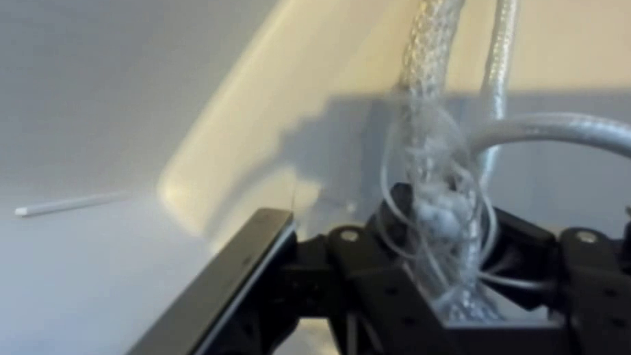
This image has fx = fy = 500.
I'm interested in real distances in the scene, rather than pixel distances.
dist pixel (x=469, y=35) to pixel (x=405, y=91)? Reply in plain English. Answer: Roughly 5.1 centimeters in a straight line.
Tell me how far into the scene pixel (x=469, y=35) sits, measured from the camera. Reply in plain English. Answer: Roughly 19.1 centimeters.
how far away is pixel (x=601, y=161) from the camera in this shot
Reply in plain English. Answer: It's about 18.2 centimeters away.
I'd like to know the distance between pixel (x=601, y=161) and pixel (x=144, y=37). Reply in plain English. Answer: 16.8 centimeters
